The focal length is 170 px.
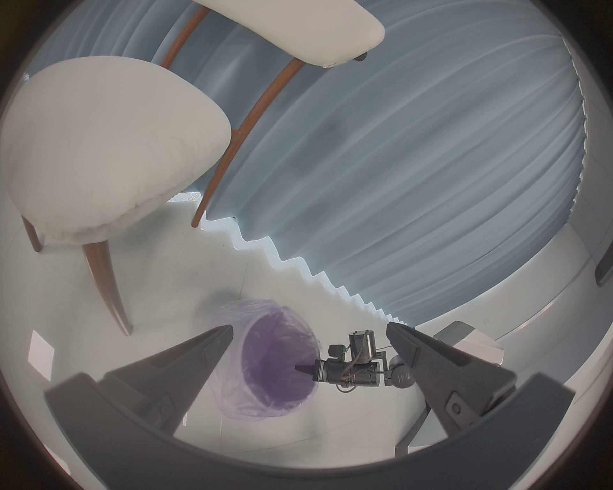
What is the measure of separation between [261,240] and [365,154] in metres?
0.584

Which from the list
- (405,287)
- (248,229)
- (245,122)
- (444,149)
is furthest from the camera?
(405,287)

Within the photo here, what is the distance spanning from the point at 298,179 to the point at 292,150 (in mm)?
96

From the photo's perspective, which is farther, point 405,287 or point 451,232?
point 405,287

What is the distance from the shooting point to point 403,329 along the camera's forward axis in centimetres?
7.6

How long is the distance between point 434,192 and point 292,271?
763 mm

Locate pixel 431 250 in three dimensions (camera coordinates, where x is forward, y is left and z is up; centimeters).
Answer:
(79.1, -69.7, -2.7)

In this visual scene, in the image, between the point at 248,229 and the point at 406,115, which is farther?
the point at 248,229

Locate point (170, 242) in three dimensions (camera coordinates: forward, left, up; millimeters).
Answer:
(466, 464, 13)

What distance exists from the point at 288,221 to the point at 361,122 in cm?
44.5

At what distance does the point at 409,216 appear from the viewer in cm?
63.1

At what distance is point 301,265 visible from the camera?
0.883 m

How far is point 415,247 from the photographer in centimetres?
76.3

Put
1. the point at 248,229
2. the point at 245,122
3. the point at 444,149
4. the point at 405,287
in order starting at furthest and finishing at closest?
the point at 405,287, the point at 248,229, the point at 444,149, the point at 245,122

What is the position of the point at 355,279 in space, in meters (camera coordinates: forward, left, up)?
(0.998, -0.300, -0.207)

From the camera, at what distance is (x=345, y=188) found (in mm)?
565

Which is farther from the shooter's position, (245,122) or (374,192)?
(374,192)

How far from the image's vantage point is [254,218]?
2.069 ft

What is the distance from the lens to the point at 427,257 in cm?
83.0

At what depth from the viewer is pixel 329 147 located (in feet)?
1.492

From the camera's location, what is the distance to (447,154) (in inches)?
16.82

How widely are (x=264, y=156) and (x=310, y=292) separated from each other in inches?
27.52

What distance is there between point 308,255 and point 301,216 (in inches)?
10.00
